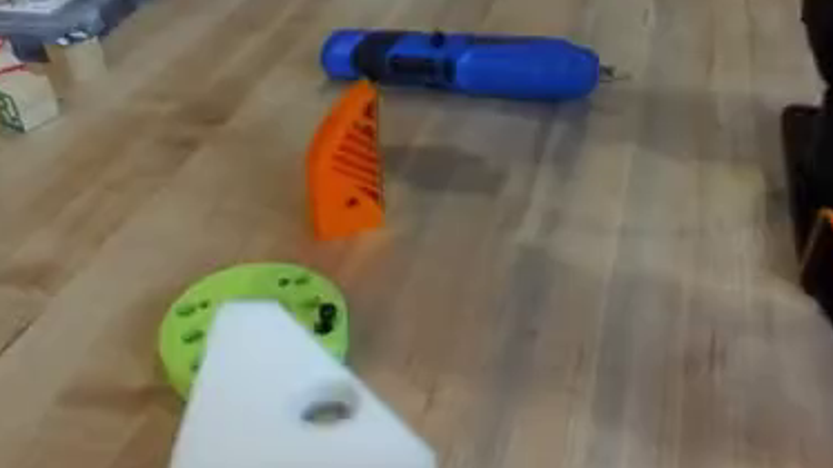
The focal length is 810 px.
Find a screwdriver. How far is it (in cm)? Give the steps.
Location: (462, 65)
Edges: (319, 59), (602, 70)
Span in the image = sqrt((602 - 319)^2 + (70 - 59)^2) = 283 px
Real span ≈ 20.7 cm
Depth = focal length * real span / span in the image = 810 * 20.7 / 283 = 59.2 cm
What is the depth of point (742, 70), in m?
0.640
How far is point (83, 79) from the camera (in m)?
0.629
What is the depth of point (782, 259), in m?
0.451
